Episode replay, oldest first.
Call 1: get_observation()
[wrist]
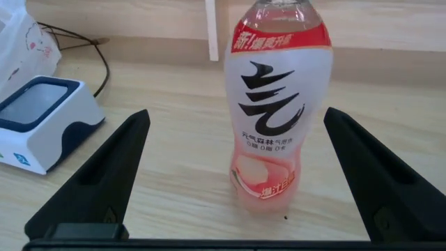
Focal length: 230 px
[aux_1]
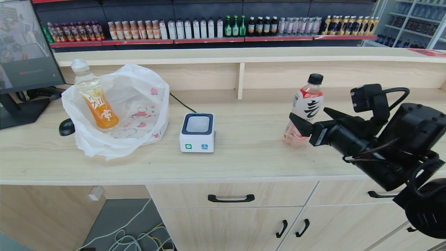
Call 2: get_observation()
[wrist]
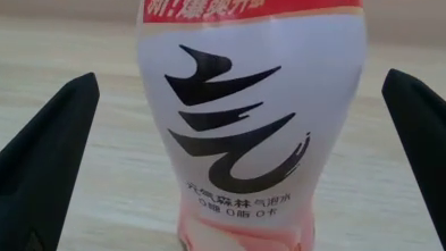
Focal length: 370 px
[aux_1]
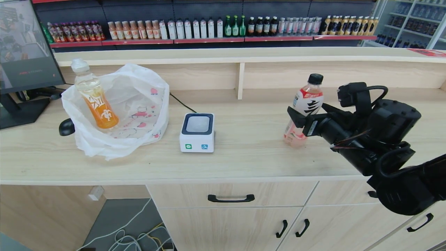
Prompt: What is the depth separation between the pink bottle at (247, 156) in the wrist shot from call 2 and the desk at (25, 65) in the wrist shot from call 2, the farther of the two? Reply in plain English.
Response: By about 26.6 cm.

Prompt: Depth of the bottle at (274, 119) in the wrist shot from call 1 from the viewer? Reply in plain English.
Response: About 13.4 cm from the camera.

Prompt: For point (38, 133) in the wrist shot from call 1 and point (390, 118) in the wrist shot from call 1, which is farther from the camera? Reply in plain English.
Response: Farther: point (390, 118) in the wrist shot from call 1

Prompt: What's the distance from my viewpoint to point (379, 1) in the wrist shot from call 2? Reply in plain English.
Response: I'd say 40.2 cm.

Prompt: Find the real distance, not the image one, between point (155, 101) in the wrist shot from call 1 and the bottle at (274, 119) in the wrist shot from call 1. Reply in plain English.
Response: 28.7 cm or so.

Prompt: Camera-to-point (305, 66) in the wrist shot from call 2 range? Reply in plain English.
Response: The depth is 7.9 cm.

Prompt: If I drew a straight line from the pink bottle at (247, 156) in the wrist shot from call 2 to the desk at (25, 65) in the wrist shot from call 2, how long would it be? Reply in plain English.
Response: Best guess: 34.1 cm.

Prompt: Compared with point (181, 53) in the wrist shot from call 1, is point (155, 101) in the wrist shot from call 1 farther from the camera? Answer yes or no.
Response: no

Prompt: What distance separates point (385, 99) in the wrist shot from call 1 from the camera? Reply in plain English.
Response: It's roughly 33.4 cm from the lens.

